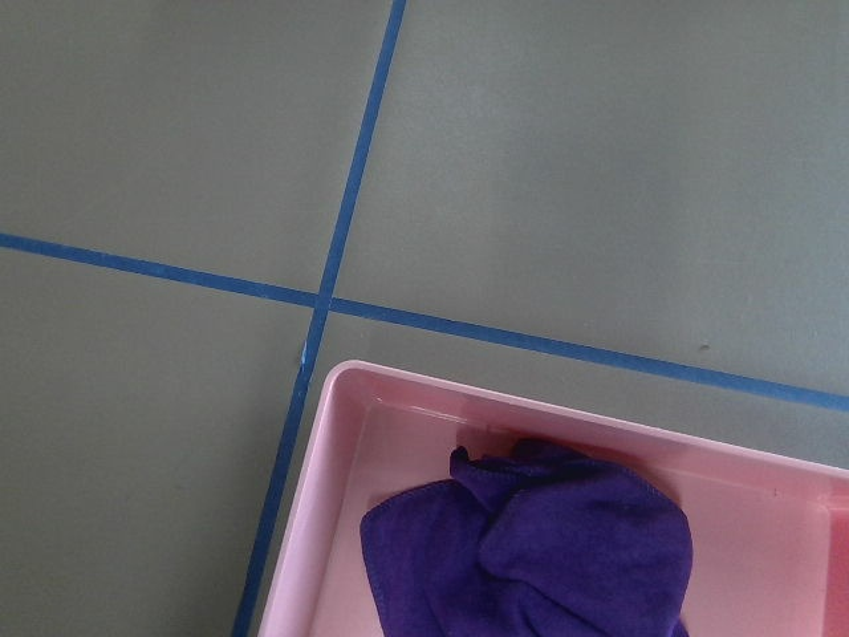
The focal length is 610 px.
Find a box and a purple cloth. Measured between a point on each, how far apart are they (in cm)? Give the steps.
Box: pixel (767, 514), depth ~ 38.4 cm
Purple cloth: pixel (547, 540), depth ~ 35.8 cm
Offset in the image plane ~ 14.4 cm
Depth offset = 38.4 - 35.8 = 2.6 cm
Straight-line distance = sqrt(offset in the image plane**2 + depth offset**2) = sqrt(14.4**2 + 2.6**2) = 14.6 cm
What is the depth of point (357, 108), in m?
0.46
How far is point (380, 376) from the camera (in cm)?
32.3
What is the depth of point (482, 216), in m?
0.44
